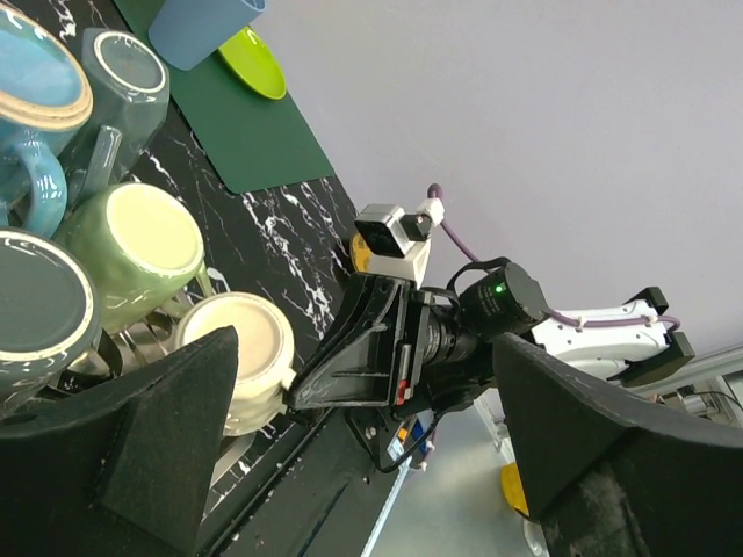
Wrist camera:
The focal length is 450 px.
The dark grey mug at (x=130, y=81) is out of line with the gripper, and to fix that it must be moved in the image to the right.
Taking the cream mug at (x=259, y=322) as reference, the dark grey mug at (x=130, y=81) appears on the left side in the photo.
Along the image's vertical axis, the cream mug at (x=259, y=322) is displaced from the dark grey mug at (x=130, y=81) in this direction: down.
